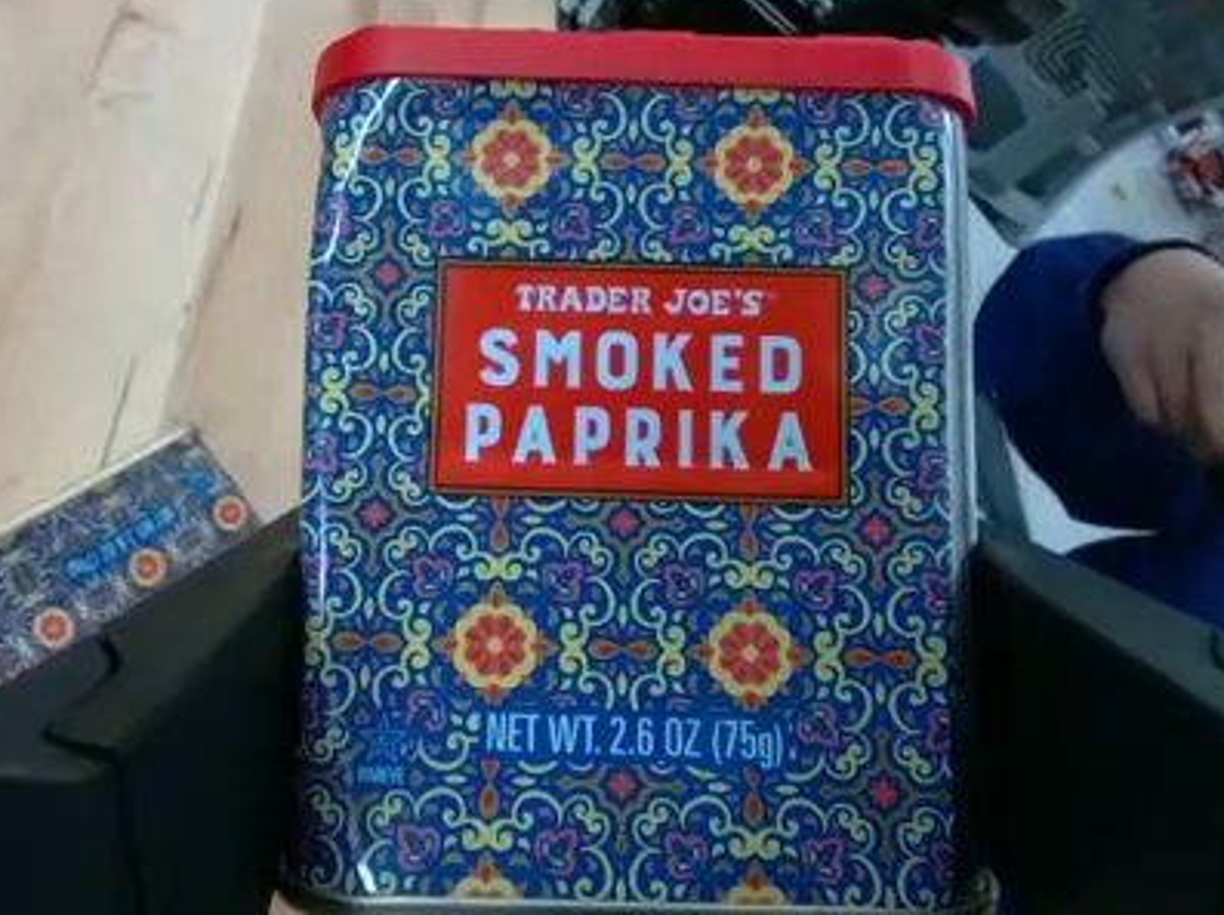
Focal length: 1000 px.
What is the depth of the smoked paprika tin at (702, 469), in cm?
8.5
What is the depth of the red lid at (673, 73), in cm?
9.2
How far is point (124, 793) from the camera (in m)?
0.06
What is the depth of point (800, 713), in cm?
8.1
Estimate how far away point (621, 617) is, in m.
0.08
